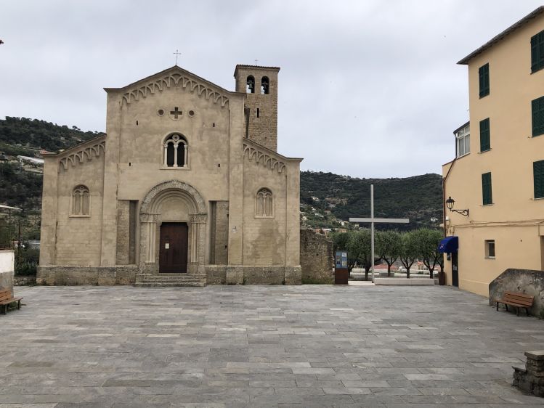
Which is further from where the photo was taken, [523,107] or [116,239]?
[116,239]

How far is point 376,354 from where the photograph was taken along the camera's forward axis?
9518mm

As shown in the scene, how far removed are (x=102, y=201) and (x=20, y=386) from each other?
54.6ft

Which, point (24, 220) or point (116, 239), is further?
point (24, 220)

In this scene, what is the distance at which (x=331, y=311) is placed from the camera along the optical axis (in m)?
15.4

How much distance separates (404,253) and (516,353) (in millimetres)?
36123

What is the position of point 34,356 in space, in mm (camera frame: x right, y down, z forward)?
(-5168, 3326, 9128)

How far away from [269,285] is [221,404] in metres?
16.3

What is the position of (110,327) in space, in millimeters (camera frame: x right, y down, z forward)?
(-4697, 3585, 12222)

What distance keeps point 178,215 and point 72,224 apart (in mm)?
5610

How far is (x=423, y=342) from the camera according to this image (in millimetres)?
10668

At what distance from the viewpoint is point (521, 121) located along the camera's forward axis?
16.8m

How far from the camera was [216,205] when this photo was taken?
2364 centimetres

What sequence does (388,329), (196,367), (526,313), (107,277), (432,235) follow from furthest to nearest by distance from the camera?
1. (432,235)
2. (107,277)
3. (526,313)
4. (388,329)
5. (196,367)

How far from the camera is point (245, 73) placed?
34.7 metres

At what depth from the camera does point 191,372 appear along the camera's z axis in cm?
812

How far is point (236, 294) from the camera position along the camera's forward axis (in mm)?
19280

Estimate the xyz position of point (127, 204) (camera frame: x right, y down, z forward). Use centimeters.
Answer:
(-794, 2, 2304)

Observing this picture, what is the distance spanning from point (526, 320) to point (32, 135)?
75.2m

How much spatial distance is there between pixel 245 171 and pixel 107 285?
9609mm

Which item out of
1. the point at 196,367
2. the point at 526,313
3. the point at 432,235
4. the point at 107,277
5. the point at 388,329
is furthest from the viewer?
the point at 432,235

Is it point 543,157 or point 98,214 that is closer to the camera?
point 543,157

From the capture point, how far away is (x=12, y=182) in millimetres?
50908
